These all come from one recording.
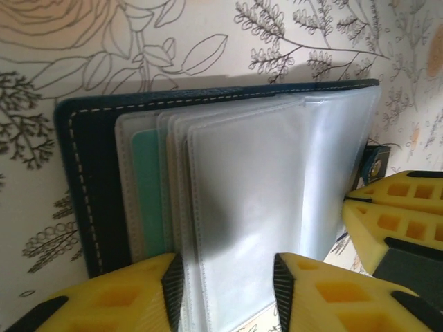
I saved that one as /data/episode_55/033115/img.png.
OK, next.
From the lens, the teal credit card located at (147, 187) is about 82 mm away.
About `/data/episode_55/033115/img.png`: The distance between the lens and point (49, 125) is 67 mm.
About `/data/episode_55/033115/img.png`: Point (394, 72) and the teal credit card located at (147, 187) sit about 175 mm from each other.
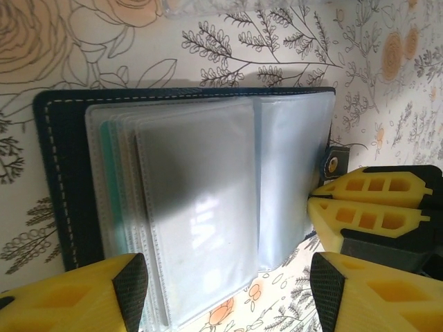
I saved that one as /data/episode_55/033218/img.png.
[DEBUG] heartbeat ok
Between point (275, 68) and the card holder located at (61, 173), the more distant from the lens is point (275, 68).
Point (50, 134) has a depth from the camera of 84 mm.
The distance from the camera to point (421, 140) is 321 mm.
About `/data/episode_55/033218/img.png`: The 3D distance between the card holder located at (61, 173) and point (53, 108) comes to 21 mm.
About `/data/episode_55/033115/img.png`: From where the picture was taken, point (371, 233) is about 136 mm away.
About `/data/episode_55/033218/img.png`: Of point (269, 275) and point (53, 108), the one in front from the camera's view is point (53, 108).
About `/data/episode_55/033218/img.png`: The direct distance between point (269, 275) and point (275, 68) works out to 128 mm.
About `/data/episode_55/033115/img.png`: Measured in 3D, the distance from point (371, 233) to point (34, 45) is 153 mm.
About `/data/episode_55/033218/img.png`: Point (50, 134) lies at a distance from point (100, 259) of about 49 mm.
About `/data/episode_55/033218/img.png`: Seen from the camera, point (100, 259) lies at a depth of 102 mm.
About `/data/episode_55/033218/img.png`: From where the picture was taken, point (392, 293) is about 70 mm away.
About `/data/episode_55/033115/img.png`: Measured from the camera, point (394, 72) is 173 mm away.
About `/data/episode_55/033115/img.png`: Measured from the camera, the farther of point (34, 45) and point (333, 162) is point (333, 162).
